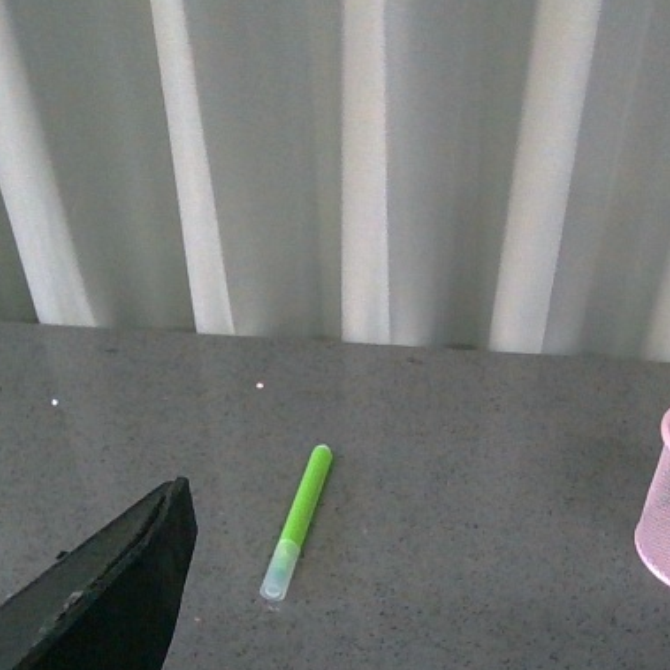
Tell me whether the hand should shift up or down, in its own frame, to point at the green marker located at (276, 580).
down
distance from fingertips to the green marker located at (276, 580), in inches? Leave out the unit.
13.9
